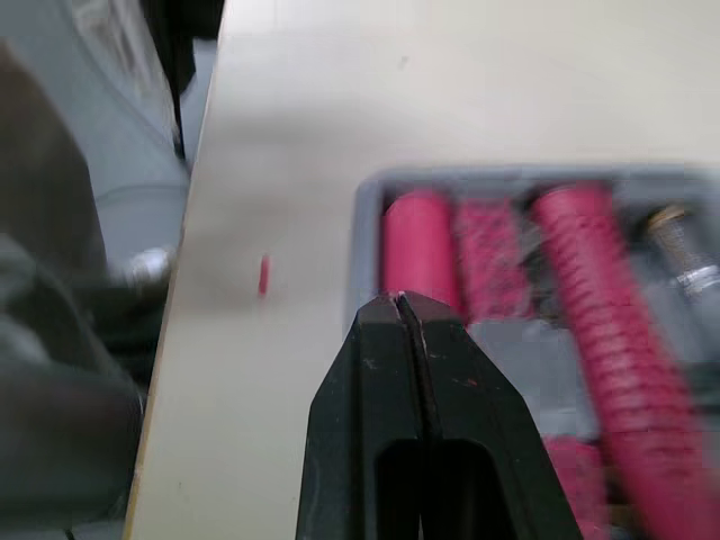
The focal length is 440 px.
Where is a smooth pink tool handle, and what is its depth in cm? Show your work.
Pixel: (650, 435)
Edge pixels: (587, 379), (667, 354)
Apparent size = √((667 − 587)² + (379 − 354)²) = 84 px
Physical size ≈ 2.0 cm
Distance = focal length × physical size / apparent size = 440 × 2.0 / 84 = 10.5 cm
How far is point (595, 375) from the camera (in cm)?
10.7
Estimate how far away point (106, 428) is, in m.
0.141
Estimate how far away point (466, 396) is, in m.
0.061
